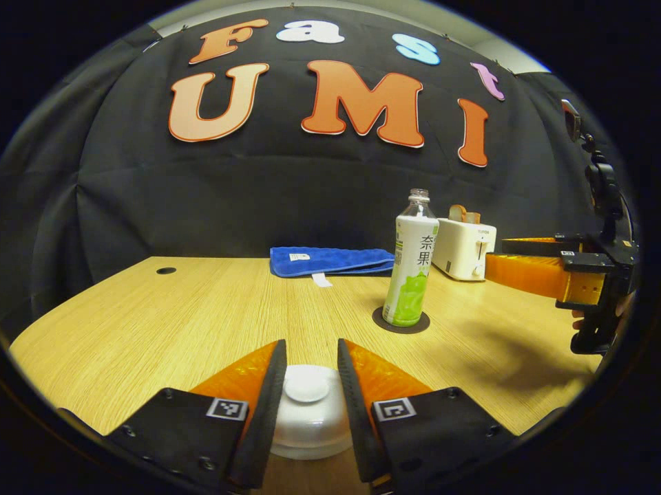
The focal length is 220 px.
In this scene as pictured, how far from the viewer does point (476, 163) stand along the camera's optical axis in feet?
1.931

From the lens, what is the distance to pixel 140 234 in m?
0.517

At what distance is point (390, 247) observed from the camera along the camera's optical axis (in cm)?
67.6

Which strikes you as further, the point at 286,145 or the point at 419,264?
the point at 286,145

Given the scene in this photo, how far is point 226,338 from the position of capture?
0.848 ft

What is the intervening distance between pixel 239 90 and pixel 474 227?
763 mm

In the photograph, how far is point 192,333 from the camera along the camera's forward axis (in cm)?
25.1

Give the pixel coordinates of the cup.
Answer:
(310, 430)

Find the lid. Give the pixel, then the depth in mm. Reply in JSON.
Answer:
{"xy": [308, 388], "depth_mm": 99}

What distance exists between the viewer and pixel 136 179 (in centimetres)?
45.0

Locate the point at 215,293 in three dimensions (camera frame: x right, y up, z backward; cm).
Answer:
(-23.4, -10.8, -39.7)

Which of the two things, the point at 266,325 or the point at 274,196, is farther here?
the point at 274,196

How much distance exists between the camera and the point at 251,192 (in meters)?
0.565

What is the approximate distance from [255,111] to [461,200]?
70.9 centimetres

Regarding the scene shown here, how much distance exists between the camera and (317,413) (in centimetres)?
8.2

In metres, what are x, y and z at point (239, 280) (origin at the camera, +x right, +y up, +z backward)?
(-0.214, -0.089, -0.487)

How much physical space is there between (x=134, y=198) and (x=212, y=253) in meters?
0.345

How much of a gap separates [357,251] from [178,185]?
577 mm

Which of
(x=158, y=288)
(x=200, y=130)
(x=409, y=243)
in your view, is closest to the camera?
(x=409, y=243)
